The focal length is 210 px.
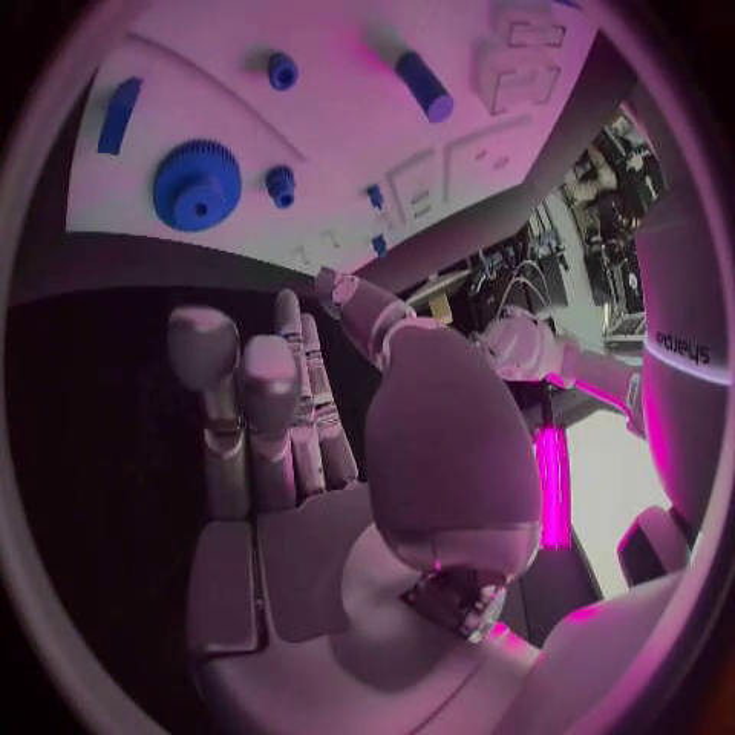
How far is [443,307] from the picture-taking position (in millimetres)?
2048

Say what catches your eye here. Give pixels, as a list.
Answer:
- gear (195,184)

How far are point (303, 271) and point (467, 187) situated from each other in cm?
26.0

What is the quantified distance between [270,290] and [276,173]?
0.615ft

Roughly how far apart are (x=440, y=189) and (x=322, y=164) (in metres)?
0.16

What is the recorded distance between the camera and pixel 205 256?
0.500 feet

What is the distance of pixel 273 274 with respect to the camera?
0.834 feet

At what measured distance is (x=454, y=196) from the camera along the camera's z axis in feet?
0.79

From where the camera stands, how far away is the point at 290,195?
0.416 feet

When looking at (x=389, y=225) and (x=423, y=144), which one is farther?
(x=389, y=225)

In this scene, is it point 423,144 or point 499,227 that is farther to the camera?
point 499,227

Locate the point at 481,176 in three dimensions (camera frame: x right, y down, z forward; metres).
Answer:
(0.164, -0.210, 0.209)

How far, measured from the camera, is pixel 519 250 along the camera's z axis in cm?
63.0

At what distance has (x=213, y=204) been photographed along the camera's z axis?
0.304 ft

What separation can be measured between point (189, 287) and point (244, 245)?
0.245ft

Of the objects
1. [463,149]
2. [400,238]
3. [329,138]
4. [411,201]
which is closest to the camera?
[329,138]

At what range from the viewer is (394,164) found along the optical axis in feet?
0.52

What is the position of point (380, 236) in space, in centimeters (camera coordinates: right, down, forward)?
(2.8, -15.6, 28.5)
